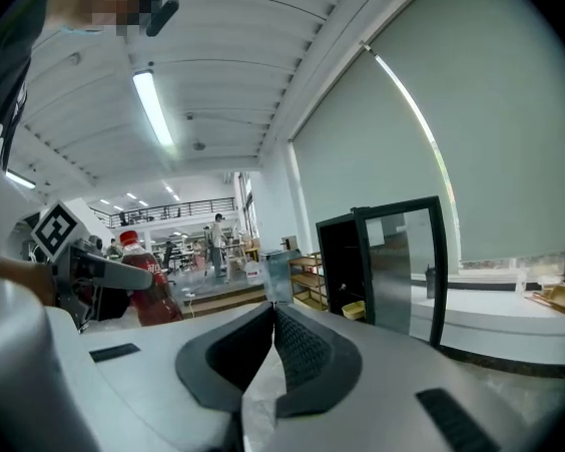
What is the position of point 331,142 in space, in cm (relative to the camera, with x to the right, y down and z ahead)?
(59.9, -101.2, 166.5)

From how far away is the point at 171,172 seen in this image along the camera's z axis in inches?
107.49

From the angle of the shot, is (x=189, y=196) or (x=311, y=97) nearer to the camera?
(x=311, y=97)

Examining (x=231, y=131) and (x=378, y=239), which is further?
(x=231, y=131)

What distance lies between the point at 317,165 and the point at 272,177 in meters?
1.154

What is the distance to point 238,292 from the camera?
9.283 feet

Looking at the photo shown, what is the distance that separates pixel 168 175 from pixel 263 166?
2.152 metres

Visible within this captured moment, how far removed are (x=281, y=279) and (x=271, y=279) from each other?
0.147 meters

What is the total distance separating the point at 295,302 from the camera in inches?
79.67

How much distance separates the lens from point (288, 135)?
2.353 meters

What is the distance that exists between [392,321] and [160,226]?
19.034 ft

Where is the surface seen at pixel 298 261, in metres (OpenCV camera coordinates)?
(0.208, 0.466, 1.968)

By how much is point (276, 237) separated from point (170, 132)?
2.592 metres

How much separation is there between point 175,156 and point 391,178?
3.612 metres

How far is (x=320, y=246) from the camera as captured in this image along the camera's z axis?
3.094 ft

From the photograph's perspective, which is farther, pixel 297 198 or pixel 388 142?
pixel 297 198

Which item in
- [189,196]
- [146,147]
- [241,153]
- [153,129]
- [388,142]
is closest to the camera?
[388,142]

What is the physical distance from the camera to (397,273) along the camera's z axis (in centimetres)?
59.7

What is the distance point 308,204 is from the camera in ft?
7.631

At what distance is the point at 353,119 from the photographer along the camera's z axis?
4.281 ft

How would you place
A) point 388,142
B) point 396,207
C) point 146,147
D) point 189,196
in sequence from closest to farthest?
point 396,207 → point 388,142 → point 146,147 → point 189,196

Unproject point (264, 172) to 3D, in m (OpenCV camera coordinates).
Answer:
(-0.392, -1.205, 3.287)

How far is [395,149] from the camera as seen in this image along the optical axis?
1.009 m
